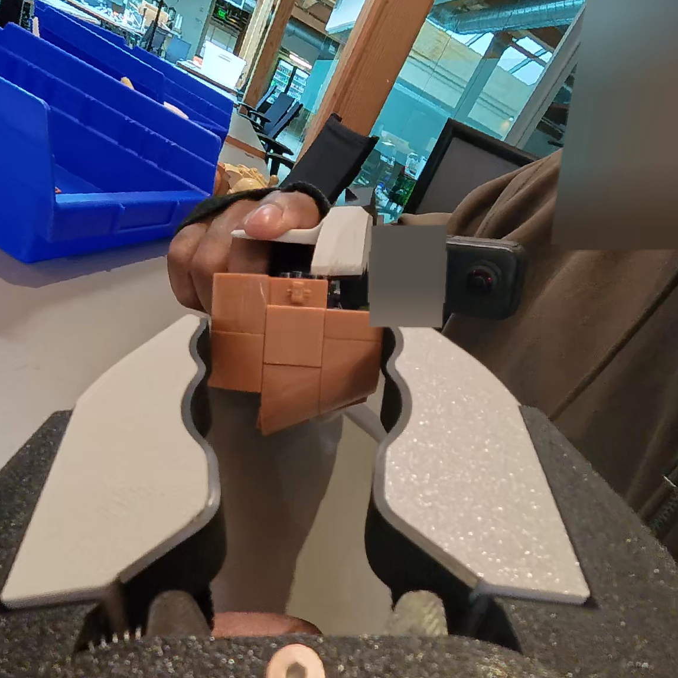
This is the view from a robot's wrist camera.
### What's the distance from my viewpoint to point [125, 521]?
The range from the camera to point [125, 521] is 6.7 centimetres.

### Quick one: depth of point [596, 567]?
The image puts point [596, 567] at a depth of 6.6 centimetres.

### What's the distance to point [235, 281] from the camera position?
The range from the camera to point [235, 281] is 12.9 centimetres.

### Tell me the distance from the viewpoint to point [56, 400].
The depth at point [56, 400] is 21.3 centimetres.

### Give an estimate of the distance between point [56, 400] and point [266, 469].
Point [56, 400] and point [266, 469] sit about 10.7 centimetres from each other.

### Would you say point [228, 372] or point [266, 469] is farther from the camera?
Between point [228, 372] and point [266, 469], the more distant from the lens is point [266, 469].

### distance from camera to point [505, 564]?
The depth at point [505, 564] is 6.6 centimetres.

